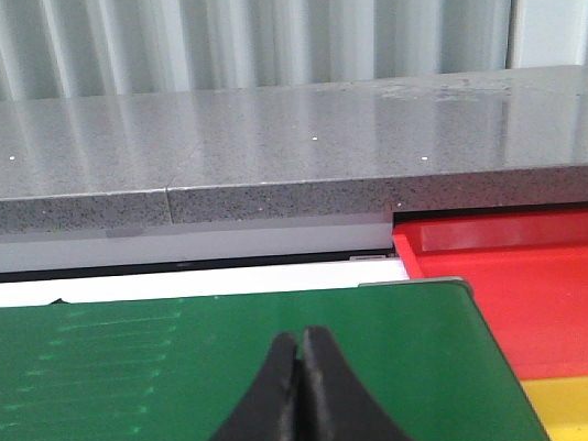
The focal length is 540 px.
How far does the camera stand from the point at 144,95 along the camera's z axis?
107.3cm

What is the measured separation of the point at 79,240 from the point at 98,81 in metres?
0.674

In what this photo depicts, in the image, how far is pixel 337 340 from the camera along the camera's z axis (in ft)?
1.078

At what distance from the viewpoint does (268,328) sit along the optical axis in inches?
13.54

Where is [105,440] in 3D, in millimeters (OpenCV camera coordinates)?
(-92, 108, 267)

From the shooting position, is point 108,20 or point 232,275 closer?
point 232,275

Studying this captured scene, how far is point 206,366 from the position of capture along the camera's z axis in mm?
313

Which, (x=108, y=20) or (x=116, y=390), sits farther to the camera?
(x=108, y=20)

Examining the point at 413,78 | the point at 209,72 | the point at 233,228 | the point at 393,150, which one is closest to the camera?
the point at 233,228

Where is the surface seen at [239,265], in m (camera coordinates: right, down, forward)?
(-0.059, 0.049, 0.583)

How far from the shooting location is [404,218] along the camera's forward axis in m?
0.555

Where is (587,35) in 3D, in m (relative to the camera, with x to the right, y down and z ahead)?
(0.567, -0.357, 1.057)

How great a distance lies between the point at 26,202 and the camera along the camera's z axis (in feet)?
1.748

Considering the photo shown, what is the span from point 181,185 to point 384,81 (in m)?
0.616

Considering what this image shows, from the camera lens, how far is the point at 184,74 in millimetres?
1107

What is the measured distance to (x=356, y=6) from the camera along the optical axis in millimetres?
1055

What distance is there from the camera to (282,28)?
3.539 ft

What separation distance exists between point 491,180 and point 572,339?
0.166 metres

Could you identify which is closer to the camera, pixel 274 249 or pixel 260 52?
pixel 274 249

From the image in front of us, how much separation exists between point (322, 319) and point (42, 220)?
33.5 cm

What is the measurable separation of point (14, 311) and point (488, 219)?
0.430 meters

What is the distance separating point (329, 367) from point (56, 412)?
0.245 metres

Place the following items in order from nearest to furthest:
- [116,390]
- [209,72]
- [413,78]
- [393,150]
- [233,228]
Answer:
[116,390]
[233,228]
[393,150]
[413,78]
[209,72]
